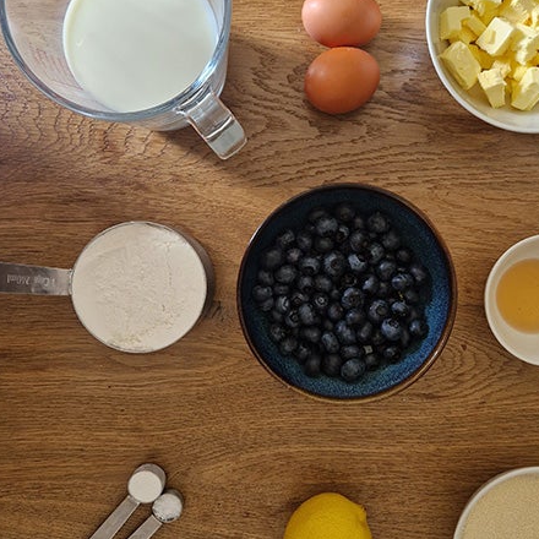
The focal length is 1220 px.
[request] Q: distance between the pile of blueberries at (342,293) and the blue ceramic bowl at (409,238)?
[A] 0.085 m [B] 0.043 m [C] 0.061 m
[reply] [C]
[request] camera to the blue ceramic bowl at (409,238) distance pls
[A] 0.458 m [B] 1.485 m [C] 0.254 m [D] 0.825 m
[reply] [D]
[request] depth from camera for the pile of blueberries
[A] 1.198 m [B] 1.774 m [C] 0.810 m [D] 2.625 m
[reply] [C]
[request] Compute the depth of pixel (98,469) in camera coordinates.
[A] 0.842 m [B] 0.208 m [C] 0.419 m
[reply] [A]
